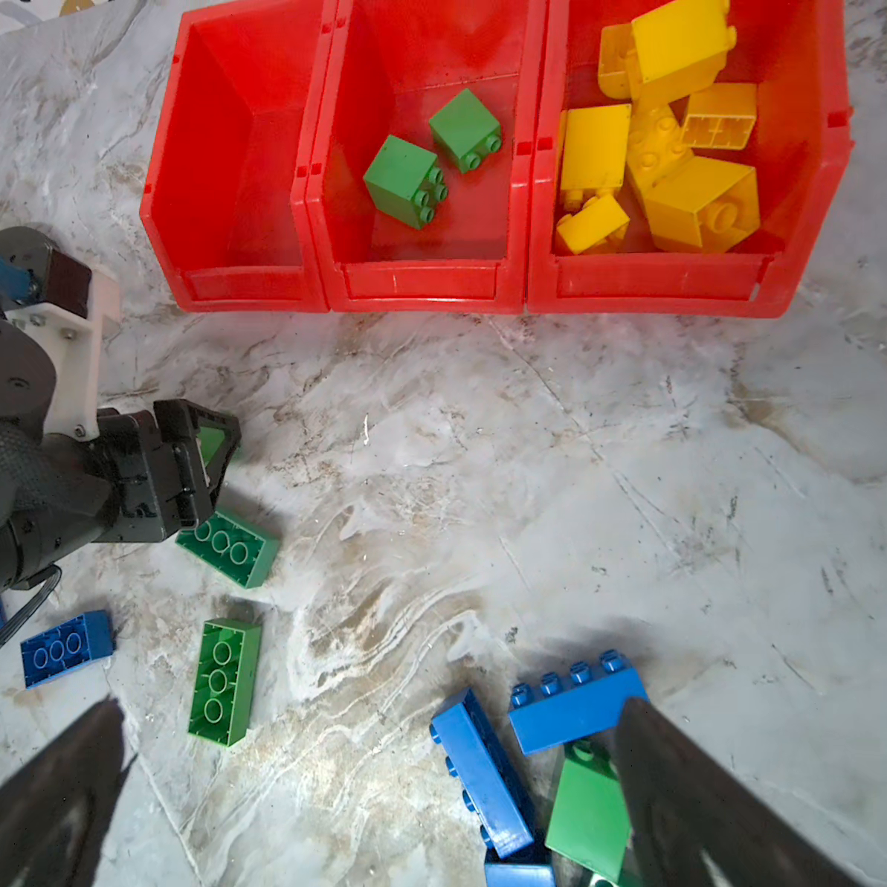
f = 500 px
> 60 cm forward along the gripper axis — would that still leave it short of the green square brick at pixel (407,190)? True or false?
false
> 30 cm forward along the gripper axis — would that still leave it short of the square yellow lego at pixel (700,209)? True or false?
false
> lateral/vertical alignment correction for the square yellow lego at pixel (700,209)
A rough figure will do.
right: 16 cm; up: 7 cm
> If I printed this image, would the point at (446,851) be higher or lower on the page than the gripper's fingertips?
lower
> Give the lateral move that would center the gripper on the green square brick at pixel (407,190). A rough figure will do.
right: 3 cm
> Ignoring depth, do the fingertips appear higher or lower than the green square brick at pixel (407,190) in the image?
lower
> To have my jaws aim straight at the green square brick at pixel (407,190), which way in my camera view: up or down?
up
